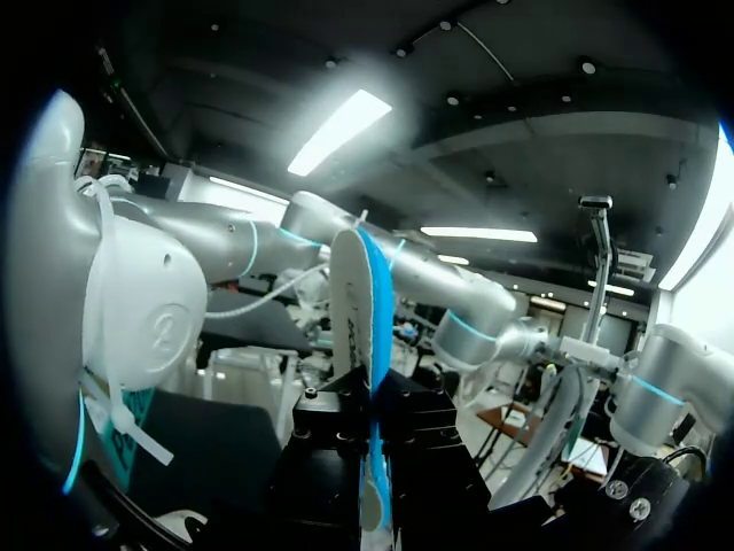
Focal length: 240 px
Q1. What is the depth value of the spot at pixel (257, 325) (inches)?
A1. 58.7in.

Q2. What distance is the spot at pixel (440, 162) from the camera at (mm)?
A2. 2825mm.

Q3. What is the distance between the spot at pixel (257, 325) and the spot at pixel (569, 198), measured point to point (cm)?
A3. 364.6cm.

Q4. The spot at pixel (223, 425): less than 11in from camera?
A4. No.

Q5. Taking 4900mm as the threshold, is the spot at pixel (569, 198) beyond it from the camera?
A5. No.

